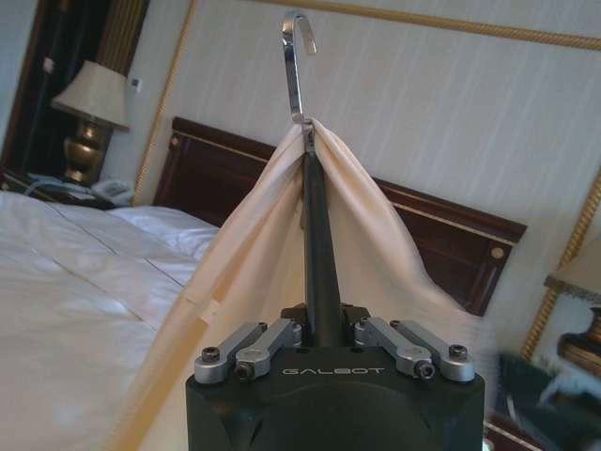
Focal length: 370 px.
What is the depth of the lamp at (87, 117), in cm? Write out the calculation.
Real size ≈ 60.4 cm
Edges: (65, 154), (116, 72)
Apparent size = √((116 - 65)² + (154 - 72)²) = 97 px
Depth = focal length × real size / apparent size = 370 × 60.4 / 97 = 230.4 cm
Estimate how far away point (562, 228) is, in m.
1.51
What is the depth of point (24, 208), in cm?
131.5
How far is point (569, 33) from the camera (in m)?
1.53
